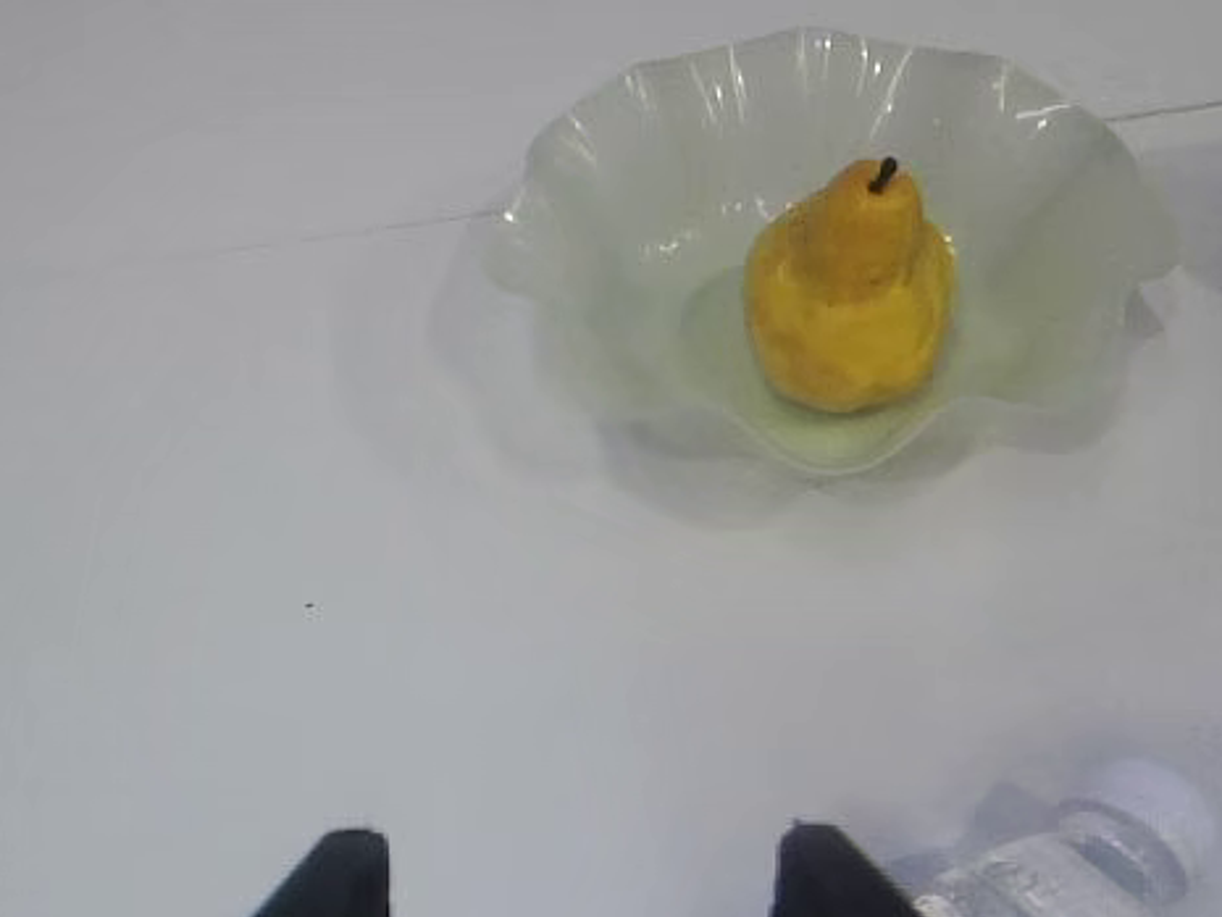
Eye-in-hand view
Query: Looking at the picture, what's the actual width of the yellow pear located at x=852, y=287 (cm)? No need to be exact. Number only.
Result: 7
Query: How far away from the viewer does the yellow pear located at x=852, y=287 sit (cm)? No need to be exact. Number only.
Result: 40
